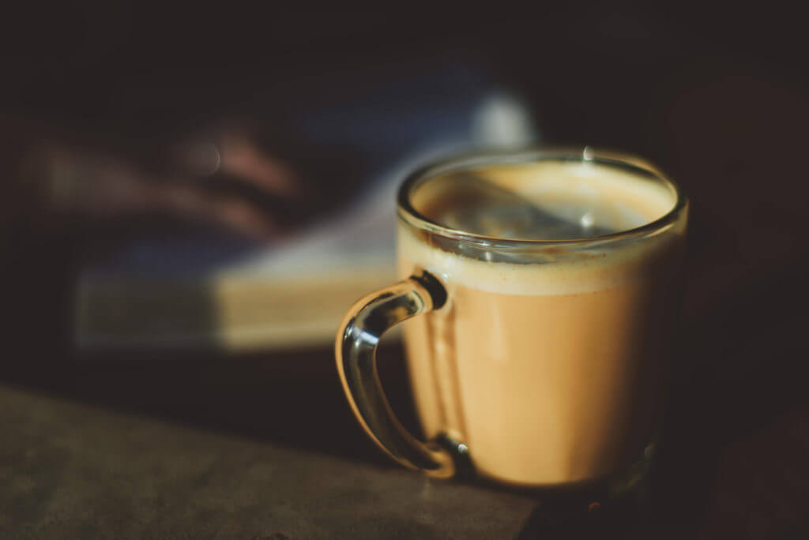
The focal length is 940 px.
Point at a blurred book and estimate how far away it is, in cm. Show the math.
Position in the image: (288, 266)
Opposite edges: (88, 350), (531, 121)
Span in the image = sqrt((531 - 88)^2 + (350 - 121)^2) = 499 px
Real span ≈ 19.8 cm
Depth = focal length * real span / span in the image = 940 * 19.8 / 499 = 37.3 cm
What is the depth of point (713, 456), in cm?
27.4
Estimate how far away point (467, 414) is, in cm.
25.8
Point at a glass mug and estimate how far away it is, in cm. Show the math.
Position in the image: (527, 316)
Opposite edges: (446, 477), (609, 155)
Span in the image = sqrt((609 - 446)^2 + (477 - 155)^2) = 361 px
Real span ≈ 9.6 cm
Depth = focal length * real span / span in the image = 940 * 9.6 / 361 = 25.0 cm
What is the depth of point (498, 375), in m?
0.24
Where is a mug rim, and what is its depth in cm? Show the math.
Position in the image: (528, 159)
Opposite edges: (399, 193), (685, 197)
Span in the image = sqrt((685 - 399)^2 + (197 - 193)^2) = 286 px
Real span ≈ 8.6 cm
Depth = focal length * real span / span in the image = 940 * 8.6 / 286 = 28.3 cm
